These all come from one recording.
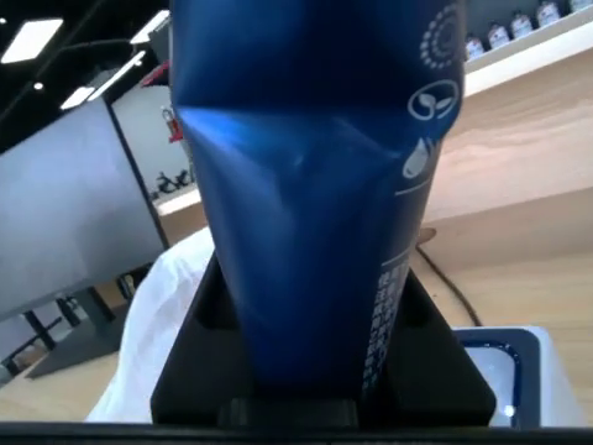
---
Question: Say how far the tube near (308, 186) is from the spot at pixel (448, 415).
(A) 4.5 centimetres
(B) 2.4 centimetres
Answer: A

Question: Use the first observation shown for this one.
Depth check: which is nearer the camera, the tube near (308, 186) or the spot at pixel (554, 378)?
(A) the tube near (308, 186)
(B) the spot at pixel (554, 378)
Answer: A

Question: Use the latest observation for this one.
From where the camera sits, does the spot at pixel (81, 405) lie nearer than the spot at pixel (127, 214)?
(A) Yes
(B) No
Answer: A

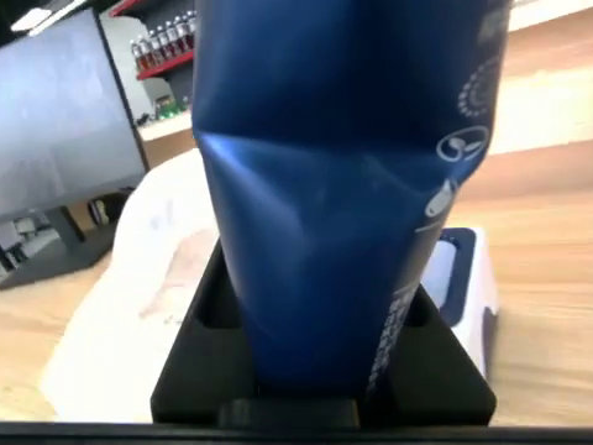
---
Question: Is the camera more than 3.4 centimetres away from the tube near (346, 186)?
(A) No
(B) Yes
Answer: B

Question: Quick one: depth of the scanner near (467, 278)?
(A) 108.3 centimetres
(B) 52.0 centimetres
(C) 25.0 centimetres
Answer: C

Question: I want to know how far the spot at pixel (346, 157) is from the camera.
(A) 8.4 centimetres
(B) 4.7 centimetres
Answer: B

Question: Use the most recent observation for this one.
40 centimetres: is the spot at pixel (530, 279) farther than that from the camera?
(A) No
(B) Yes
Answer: A

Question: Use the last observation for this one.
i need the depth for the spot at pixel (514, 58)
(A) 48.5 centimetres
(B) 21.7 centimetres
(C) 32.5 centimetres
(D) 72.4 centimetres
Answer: A

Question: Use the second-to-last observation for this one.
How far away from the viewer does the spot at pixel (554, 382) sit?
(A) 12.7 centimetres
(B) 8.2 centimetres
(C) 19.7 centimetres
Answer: C

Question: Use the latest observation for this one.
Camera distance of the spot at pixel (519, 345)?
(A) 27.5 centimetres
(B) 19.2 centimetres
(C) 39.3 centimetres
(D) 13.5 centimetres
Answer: A

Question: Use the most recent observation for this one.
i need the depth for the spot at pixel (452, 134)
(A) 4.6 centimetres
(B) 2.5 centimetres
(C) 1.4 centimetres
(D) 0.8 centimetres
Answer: A

